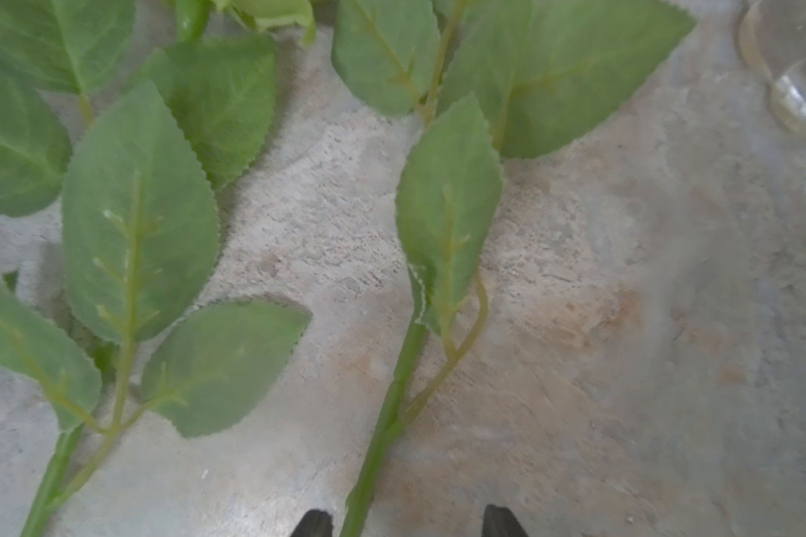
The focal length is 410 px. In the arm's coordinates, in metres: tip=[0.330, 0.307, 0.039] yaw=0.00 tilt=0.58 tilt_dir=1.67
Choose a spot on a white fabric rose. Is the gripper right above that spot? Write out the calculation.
White fabric rose: pixel (394, 390)
Spot straight below the gripper: (417, 479)
Offset right in the picture ≈ -0.007 m
Offset up in the picture ≈ 0.025 m
Picture right, in the arm's axes = (cos(yaw), sin(yaw)) = (cos(0.00), sin(0.00)) = (1.000, 0.000)
Picture up, in the arm's axes = (-sin(yaw), cos(yaw)) = (0.000, 1.000)
Move = offset right × picture right + offset up × picture up = -0.007 × (1.000, 0.000) + 0.025 × (0.000, 1.000) = (-0.007, 0.025) m
Target = tip + move = (0.330, 0.307) + (-0.007, 0.025) = (0.323, 0.332) m
Distance to move = √((-0.007)² + 0.025²) = 0.026 m
Lined up (within 0.02 m)? 0.026 ≥ 0.02, so no
